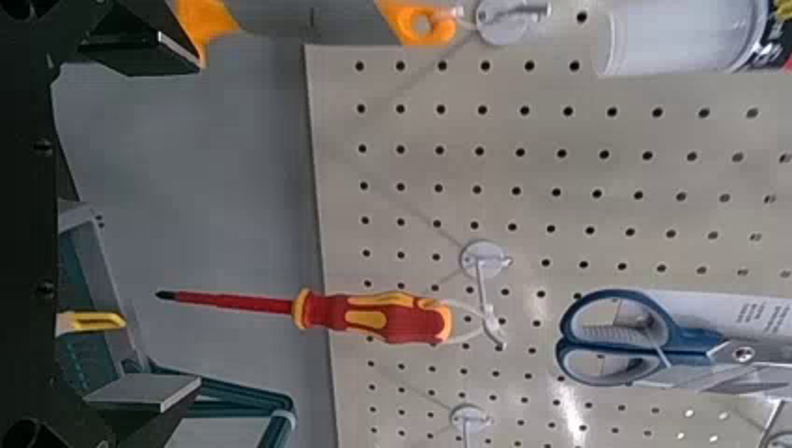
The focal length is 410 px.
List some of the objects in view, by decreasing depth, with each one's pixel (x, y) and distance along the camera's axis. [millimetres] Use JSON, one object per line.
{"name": "metal pegboard hook", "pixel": [467, 419], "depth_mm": 388}
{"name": "metal pegboard hook", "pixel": [482, 262], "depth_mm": 322}
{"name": "white pegboard", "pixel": [587, 183], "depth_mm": 292}
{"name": "yellow plastic hook", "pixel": [68, 322], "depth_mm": 255}
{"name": "orange handled tool", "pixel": [393, 316], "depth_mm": 244}
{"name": "blue handled scissors", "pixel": [660, 342], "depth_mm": 231}
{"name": "white cylindrical container", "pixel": [637, 36], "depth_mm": 164}

